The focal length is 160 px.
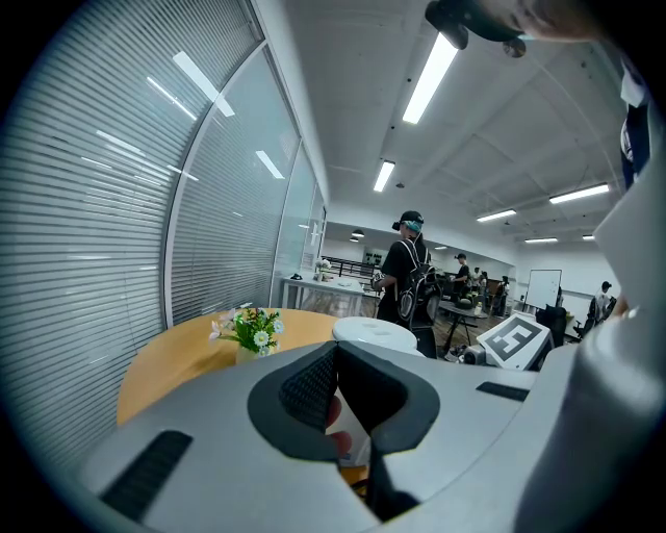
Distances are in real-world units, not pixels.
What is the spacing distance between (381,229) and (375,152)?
2.04m

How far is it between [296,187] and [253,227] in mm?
867

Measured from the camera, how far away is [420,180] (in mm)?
3487

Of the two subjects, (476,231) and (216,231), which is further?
(476,231)

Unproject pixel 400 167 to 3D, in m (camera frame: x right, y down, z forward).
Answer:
(1.558, -2.353, 3.209)

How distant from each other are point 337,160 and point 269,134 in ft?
9.40

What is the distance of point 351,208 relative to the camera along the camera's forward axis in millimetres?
4250

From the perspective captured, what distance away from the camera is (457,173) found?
2.76 meters

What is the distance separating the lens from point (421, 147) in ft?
7.89

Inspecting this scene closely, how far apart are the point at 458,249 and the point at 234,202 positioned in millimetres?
5526

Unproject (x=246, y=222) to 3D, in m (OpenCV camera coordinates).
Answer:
(-0.579, -0.290, 0.937)

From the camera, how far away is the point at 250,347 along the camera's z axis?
14.09 inches

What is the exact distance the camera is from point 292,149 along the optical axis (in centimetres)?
129.6

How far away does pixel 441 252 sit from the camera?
4.33m

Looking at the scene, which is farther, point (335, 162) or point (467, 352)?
point (335, 162)

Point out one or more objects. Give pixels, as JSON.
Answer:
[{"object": "kettle lid", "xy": [375, 332]}]

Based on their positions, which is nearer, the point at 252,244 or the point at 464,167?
the point at 252,244

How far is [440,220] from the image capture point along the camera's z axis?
4016 mm
